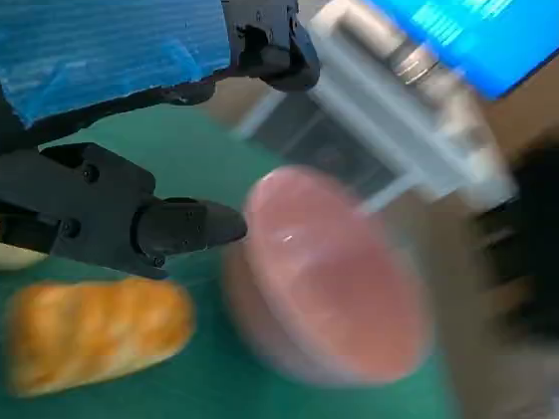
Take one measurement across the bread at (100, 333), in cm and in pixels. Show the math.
Actual size ~ 5.9 cm
Edges: (96, 281), (104, 380)
Size in the image = sqrt((104 - 96)**2 + (380 - 281)**2) = 99 px
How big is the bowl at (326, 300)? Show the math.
Actual size ~ 17.2 cm
Edges: (248, 198), (391, 382)
Size in the image = sqrt((391 - 248)**2 + (382 - 198)**2) = 233 px
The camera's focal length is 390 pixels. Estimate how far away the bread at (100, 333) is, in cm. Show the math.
Distance from the camera = focal length * actual size / size in the image = 390 * 5.9 / 99 = 23.2 cm
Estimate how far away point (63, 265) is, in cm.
28.9
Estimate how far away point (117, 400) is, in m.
0.257
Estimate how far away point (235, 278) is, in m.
0.295
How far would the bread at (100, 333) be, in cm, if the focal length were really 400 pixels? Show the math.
Distance from the camera = focal length * actual size / size in the image = 400 * 5.9 / 99 = 23.8 cm
